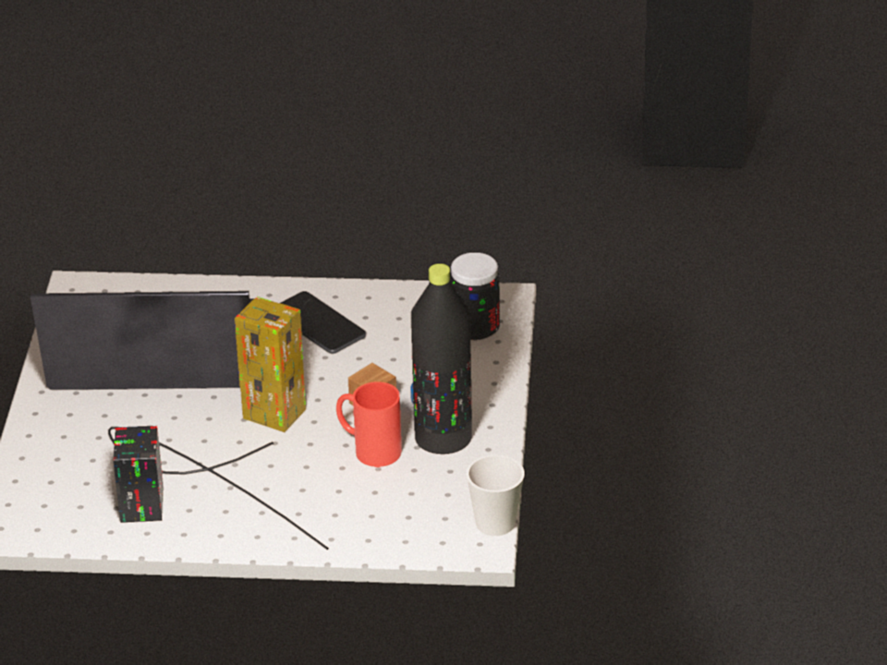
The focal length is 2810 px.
How far is point (57,269) from where the picture was taken? Reply in plain English. -> About 6.12 metres.
How far is point (494,305) from where the picture was taken? Reply in plain English. -> About 4.43 metres.
How far is the box at (139,474) from where the picture was taken? Reply in plain English. -> About 4.07 metres.
